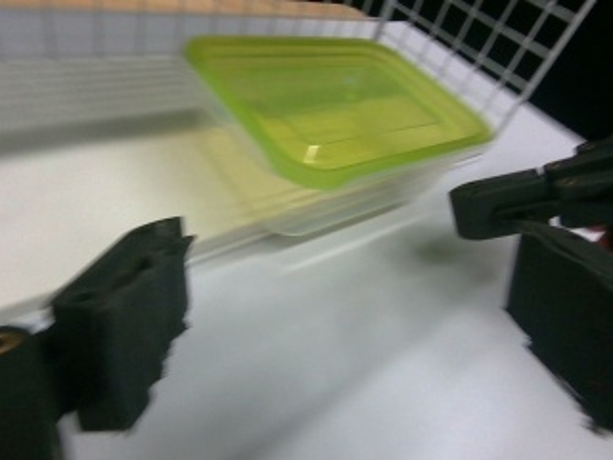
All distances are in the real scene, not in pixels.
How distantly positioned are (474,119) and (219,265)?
157mm

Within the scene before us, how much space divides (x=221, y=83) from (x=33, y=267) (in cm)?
10.2

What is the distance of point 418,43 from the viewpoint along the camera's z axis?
1.678 ft

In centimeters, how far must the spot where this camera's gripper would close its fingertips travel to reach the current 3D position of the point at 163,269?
5.2

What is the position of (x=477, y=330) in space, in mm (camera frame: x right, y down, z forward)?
(88, 52, 211)

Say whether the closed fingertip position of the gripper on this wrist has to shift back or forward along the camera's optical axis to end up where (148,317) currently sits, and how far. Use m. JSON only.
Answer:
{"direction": "back", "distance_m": 0.040}

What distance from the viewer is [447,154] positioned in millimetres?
204

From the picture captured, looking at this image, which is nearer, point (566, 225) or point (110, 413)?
point (110, 413)

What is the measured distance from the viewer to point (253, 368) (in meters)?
0.162

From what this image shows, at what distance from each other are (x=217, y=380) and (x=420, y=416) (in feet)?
0.274

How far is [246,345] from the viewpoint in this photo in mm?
168

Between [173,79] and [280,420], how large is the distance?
0.209m

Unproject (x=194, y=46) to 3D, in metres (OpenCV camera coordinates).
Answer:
(-0.053, -0.086, 0.194)

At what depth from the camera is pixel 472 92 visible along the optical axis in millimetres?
445

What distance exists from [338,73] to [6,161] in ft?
0.591

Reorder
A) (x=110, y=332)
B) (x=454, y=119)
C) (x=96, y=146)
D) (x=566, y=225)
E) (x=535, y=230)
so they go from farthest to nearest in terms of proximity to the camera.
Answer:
(x=454, y=119), (x=96, y=146), (x=566, y=225), (x=535, y=230), (x=110, y=332)

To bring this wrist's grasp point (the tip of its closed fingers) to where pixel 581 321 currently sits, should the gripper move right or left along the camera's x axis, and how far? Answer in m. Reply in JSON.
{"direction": "right", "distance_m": 0.039}

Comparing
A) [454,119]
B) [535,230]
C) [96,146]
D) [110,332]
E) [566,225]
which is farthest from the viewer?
[454,119]

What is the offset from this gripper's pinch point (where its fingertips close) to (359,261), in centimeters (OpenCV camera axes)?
(1.7, 1.0, 10.7)

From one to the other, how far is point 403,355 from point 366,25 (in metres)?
0.424

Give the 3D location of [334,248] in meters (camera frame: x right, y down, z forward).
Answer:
(0.015, 0.010, 0.222)

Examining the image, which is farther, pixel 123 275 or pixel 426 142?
pixel 426 142

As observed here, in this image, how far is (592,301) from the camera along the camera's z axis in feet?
0.238

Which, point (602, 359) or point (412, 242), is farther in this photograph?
point (412, 242)

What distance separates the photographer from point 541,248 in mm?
85

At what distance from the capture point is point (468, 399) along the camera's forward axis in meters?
0.181

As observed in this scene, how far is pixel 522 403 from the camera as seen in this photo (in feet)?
0.619
